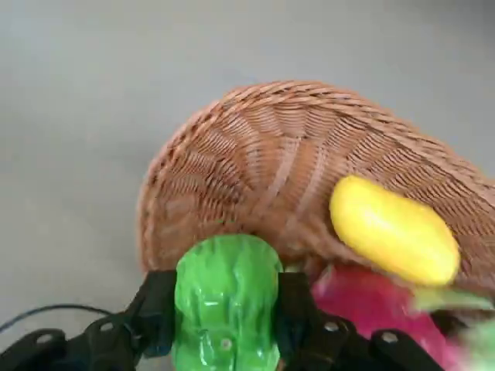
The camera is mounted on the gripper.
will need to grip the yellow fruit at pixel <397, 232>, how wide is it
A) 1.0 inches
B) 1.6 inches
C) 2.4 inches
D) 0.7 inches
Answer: C)
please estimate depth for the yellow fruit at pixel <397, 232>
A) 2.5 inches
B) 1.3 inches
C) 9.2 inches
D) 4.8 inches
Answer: C)
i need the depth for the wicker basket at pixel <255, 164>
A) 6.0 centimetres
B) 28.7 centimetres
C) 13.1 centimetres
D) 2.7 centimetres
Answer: B)
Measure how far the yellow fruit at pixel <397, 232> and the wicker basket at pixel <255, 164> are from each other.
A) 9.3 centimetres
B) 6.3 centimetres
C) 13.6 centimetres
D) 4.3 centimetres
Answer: C)
